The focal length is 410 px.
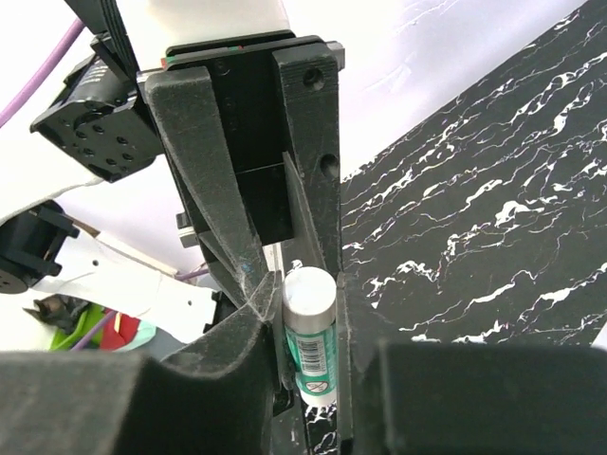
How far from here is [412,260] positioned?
0.555 m

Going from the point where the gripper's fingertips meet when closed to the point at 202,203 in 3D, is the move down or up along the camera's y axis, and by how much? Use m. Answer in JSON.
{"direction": "up", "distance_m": 0.028}

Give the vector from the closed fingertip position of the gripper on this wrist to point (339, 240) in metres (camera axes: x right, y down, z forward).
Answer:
(0.011, -0.014, 0.015)

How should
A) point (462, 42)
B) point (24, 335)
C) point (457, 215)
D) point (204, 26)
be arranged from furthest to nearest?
1. point (24, 335)
2. point (462, 42)
3. point (457, 215)
4. point (204, 26)

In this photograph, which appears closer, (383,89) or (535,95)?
(535,95)

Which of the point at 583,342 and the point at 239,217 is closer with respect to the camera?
the point at 239,217

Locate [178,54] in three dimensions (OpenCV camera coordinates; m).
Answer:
(-0.045, -0.062, 0.152)

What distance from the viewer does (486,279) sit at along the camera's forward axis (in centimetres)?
46.9

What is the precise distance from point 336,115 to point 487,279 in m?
0.386

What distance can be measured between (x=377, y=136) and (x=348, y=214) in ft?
0.527

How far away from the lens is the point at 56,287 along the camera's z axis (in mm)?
443

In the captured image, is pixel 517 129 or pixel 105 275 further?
pixel 517 129

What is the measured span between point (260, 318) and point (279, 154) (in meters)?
0.096

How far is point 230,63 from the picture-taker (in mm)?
150

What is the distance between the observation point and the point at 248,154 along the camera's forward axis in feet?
0.575

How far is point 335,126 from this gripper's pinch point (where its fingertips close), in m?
0.059

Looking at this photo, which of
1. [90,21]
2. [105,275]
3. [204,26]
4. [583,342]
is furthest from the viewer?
[105,275]

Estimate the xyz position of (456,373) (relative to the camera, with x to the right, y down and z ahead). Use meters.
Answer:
(0.012, 0.011, 0.031)

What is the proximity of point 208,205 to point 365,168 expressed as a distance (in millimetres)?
598

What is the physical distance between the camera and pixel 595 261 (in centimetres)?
39.7

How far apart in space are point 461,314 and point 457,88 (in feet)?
1.302

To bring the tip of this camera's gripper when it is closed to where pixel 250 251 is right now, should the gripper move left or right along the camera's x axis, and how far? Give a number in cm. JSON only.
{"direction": "left", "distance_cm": 2.3}

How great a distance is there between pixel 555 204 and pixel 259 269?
43.4 centimetres

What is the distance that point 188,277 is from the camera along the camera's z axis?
84.8cm

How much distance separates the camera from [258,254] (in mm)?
158

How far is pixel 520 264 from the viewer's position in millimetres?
449

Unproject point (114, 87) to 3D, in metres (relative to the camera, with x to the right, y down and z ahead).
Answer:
(-0.109, -0.081, 0.247)
